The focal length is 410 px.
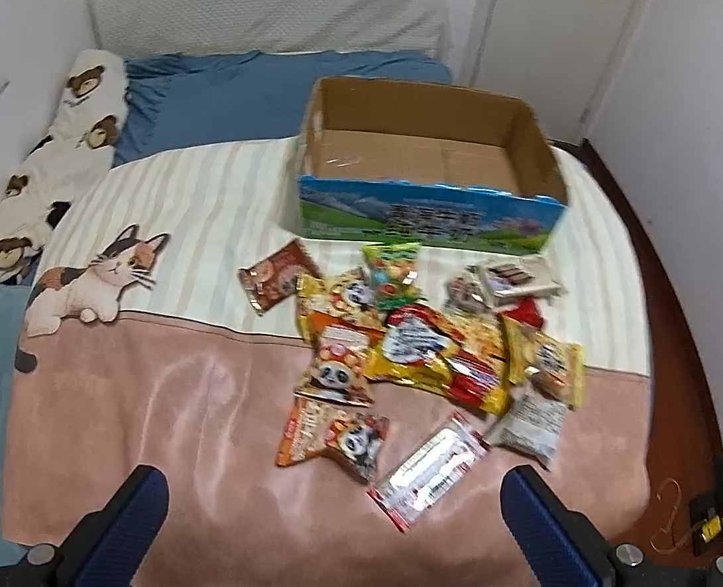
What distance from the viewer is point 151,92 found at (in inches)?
48.50

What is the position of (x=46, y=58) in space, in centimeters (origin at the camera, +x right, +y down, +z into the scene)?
(-118.3, -99.0, 102.6)

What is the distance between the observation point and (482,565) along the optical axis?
0.372 meters

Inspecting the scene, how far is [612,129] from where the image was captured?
6.141 feet

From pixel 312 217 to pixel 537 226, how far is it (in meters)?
0.278

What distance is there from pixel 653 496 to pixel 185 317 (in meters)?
1.776

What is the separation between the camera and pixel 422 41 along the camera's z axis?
4.914ft

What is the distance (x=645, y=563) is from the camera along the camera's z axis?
6.1 cm

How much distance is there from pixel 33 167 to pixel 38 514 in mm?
1103

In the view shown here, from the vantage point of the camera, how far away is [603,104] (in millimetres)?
1866

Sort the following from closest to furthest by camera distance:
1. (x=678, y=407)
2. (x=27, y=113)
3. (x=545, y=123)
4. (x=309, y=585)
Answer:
(x=309, y=585) < (x=27, y=113) < (x=678, y=407) < (x=545, y=123)

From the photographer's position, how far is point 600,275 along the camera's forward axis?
490 millimetres

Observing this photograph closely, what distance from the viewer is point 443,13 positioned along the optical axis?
4.663ft

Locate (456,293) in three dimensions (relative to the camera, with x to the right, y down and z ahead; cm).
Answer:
(11.8, -0.1, 49.6)

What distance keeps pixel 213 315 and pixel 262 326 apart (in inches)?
2.38

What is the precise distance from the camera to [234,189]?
1.775 feet

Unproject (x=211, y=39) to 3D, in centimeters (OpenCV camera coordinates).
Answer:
(-59.4, -109.3, 137.9)

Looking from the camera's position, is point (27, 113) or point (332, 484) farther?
point (27, 113)

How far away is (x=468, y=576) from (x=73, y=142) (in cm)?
146.8

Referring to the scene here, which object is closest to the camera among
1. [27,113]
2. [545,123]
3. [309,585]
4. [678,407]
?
[309,585]

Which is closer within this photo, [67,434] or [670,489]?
[67,434]

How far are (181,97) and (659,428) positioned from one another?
7.381 ft
